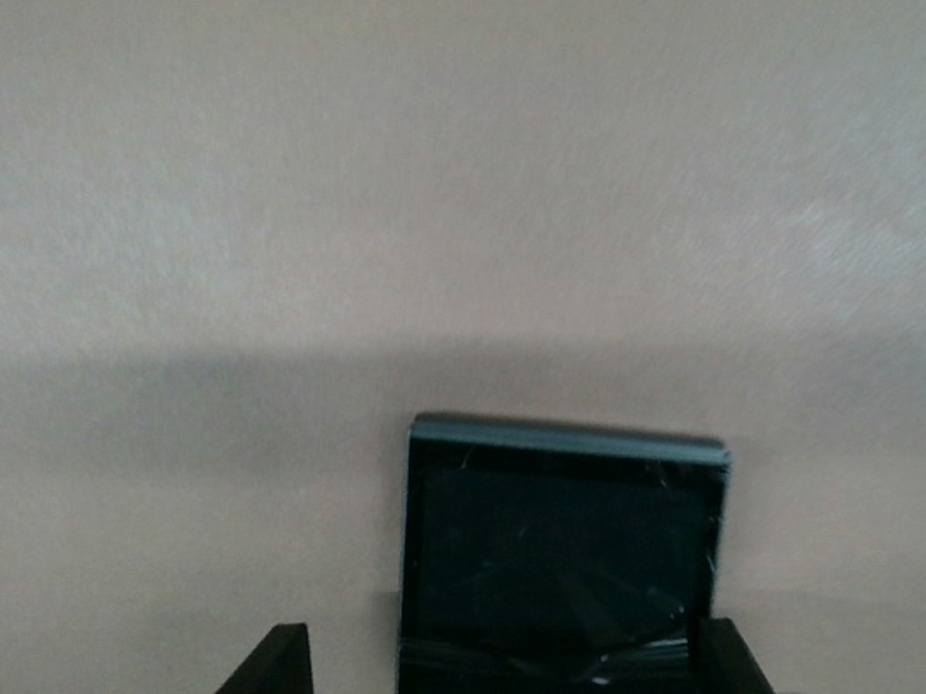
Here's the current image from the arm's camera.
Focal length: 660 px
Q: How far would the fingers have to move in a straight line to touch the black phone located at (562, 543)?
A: 1.3 inches
